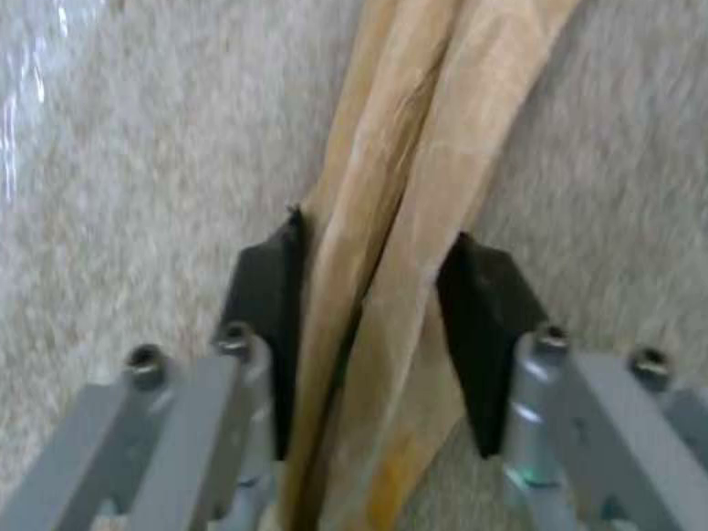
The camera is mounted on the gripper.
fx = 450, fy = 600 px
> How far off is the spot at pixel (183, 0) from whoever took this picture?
6.4 in
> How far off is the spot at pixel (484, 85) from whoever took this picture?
4.3 in
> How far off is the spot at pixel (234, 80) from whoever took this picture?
6.2 in
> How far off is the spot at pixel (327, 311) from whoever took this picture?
4.5 in
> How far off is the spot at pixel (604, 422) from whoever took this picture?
2.7 in
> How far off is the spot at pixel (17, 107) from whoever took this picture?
7.0 in
